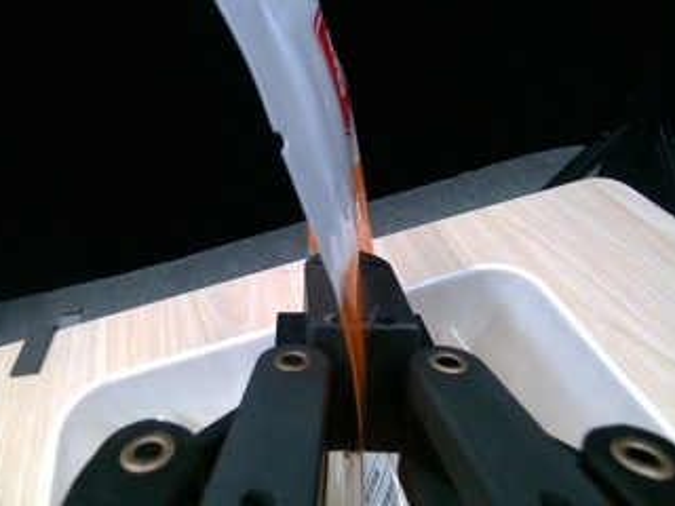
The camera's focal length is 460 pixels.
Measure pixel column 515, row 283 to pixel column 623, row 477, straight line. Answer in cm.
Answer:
~19.0 centimeters
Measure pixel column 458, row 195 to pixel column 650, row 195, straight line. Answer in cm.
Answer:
~42.4 centimeters
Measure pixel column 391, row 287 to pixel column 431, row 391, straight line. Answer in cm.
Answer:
~3.1 centimeters
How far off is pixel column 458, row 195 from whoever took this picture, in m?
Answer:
~1.240 meters
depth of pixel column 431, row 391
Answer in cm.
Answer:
~6.6 centimeters
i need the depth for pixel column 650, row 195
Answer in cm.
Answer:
~113.0 centimeters
